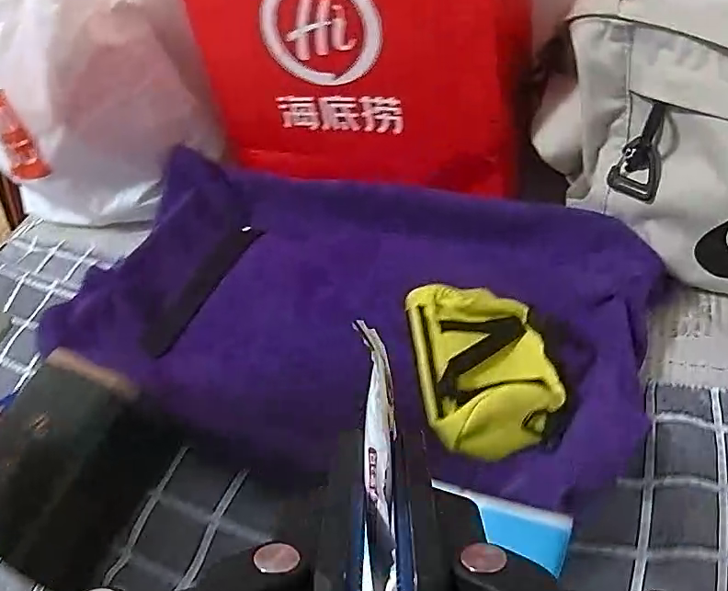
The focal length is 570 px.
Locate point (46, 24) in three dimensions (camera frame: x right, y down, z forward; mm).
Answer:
(-229, -195, 326)

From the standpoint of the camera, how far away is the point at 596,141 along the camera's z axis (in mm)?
333

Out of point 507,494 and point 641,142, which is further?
point 641,142

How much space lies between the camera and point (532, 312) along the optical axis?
1.055 feet

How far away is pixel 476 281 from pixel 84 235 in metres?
0.357

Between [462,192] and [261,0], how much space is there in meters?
0.190

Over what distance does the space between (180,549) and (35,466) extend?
87 millimetres

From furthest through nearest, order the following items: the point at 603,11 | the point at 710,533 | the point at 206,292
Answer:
the point at 206,292 > the point at 603,11 > the point at 710,533

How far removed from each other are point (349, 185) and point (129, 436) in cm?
23.3

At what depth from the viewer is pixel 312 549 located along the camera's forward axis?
0.251ft

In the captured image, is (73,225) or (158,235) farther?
(73,225)

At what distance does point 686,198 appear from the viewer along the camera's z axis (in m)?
0.296

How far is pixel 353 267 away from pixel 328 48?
0.151 meters

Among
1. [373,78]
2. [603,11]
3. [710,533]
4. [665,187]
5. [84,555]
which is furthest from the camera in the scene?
[373,78]

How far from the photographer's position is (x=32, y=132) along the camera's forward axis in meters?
0.385

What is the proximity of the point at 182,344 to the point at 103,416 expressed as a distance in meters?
0.109

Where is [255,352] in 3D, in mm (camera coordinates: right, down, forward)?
(-68, 36, 352)

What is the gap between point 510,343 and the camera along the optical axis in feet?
1.012

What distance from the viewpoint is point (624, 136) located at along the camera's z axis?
315mm

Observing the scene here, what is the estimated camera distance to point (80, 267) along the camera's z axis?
45.2 cm

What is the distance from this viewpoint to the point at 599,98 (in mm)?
314

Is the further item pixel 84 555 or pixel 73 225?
pixel 73 225

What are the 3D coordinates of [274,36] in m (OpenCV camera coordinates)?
(-0.062, -0.176, 0.353)
